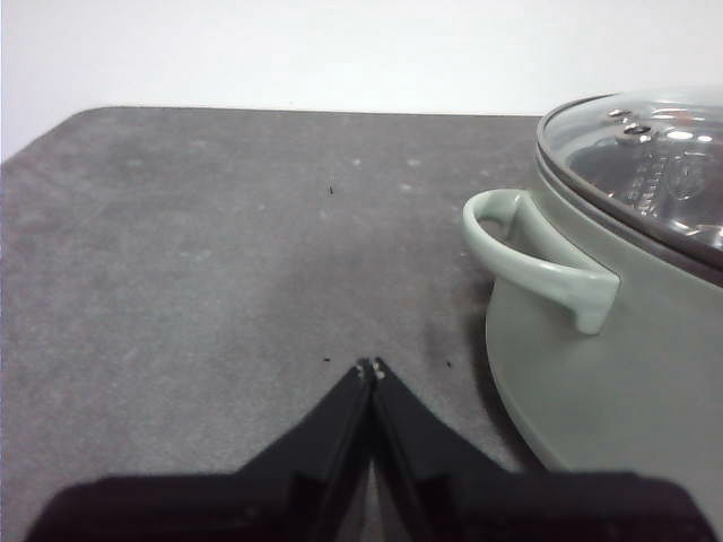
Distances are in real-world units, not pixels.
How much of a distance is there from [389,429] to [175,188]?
0.470 metres

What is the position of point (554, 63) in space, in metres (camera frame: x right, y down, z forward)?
(0.260, -0.295, 0.730)

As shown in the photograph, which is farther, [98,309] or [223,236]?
[223,236]

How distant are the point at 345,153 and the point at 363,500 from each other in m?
0.527

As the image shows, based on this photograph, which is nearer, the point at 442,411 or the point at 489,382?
the point at 442,411

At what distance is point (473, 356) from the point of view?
318 mm

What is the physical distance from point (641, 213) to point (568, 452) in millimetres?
104

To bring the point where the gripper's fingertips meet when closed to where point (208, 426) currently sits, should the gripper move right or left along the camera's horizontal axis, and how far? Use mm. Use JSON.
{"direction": "left", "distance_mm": 83}

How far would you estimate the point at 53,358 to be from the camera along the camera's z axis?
0.991 ft

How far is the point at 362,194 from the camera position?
20.03 inches

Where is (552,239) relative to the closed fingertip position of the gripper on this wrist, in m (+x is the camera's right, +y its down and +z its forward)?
(0.070, -0.039, 0.064)

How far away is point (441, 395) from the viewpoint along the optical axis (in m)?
0.289

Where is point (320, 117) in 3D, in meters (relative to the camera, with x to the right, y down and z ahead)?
(-0.070, -0.216, 0.721)

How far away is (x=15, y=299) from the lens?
1.139 feet

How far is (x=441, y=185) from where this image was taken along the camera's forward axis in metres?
0.537

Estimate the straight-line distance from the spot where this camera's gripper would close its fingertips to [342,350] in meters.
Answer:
0.185

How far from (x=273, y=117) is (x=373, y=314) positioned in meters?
0.459

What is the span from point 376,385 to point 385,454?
0.017m

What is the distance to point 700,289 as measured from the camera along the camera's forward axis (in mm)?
150

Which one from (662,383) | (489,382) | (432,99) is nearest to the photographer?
(662,383)

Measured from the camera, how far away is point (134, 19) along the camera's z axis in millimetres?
669

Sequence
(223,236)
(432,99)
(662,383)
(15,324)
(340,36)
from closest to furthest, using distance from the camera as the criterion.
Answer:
(662,383)
(15,324)
(223,236)
(340,36)
(432,99)

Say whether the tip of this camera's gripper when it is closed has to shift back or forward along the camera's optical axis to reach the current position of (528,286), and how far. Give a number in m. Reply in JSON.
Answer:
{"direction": "forward", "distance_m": 0.045}

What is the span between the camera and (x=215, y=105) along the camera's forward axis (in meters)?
0.736

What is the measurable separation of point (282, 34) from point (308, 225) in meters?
0.371

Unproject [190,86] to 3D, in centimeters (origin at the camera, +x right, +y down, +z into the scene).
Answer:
(-25.1, -26.0, 72.1)
